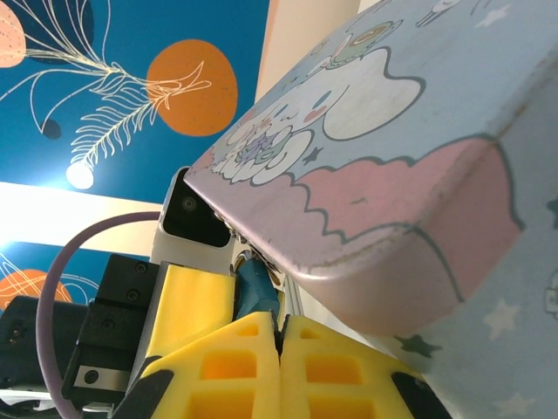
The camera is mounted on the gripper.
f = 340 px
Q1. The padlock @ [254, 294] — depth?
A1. 0.11 metres

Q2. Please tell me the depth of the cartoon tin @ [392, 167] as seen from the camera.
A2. 0.05 metres

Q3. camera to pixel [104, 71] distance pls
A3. 0.58 metres

